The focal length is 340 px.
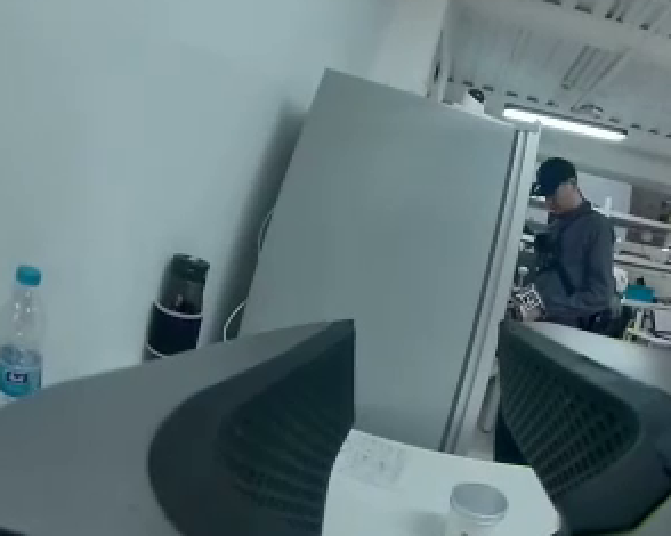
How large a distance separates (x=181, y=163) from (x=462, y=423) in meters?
0.79

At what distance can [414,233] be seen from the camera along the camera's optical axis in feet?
2.45

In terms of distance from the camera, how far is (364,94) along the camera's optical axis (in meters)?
0.72

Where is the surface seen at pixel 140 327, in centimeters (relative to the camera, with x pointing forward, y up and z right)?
(67.4, -12.6, -36.7)

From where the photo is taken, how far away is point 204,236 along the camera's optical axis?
76.8 centimetres

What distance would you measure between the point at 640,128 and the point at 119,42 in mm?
4401

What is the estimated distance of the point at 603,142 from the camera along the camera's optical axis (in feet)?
9.83

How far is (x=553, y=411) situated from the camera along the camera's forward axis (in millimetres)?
78

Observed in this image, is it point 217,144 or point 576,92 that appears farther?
point 576,92

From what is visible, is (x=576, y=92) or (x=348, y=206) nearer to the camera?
(x=348, y=206)

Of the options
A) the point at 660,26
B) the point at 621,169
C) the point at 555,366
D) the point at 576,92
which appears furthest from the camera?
the point at 621,169

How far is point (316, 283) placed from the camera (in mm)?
786

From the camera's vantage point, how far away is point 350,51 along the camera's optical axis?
105.6 cm

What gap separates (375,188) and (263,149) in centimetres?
31.2

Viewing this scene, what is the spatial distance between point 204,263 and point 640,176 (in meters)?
4.42

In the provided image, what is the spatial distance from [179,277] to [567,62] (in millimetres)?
3118

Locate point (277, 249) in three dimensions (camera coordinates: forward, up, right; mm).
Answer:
(787, 38, -127)

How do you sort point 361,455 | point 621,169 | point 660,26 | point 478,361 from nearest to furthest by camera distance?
point 361,455 → point 478,361 → point 660,26 → point 621,169

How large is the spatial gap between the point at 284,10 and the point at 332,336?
32.91 inches

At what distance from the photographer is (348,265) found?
77.4cm

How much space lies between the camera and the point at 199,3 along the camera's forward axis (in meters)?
0.47

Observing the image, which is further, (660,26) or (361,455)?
(660,26)

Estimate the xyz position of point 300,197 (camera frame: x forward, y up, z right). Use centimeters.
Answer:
(76.8, 15.2, -8.1)
